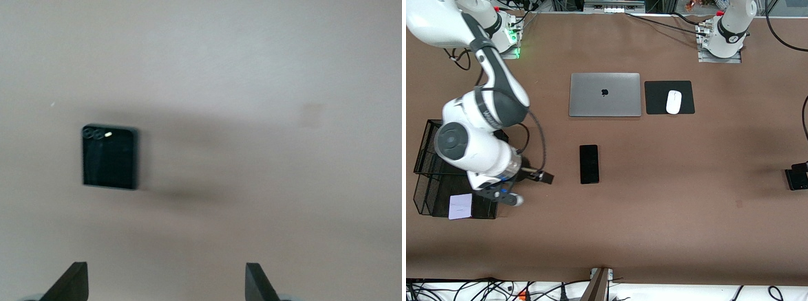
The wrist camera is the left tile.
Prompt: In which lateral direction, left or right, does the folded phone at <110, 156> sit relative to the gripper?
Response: Left.

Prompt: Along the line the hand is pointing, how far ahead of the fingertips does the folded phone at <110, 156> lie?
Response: 18.4 cm.

